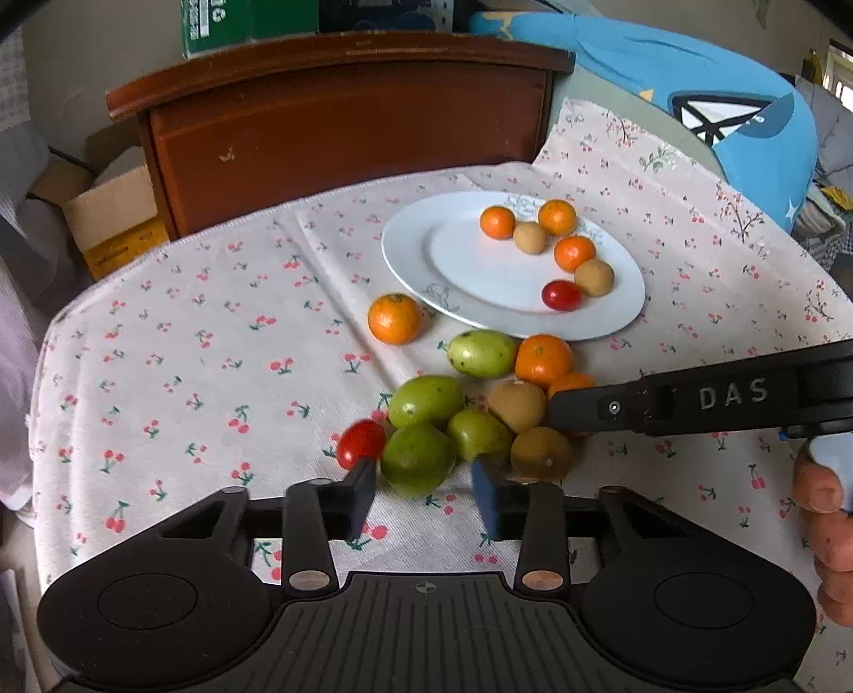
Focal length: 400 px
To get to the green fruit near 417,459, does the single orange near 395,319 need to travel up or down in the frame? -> down
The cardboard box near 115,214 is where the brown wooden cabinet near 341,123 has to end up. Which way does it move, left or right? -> left
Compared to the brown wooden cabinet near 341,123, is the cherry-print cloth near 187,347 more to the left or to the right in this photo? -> left
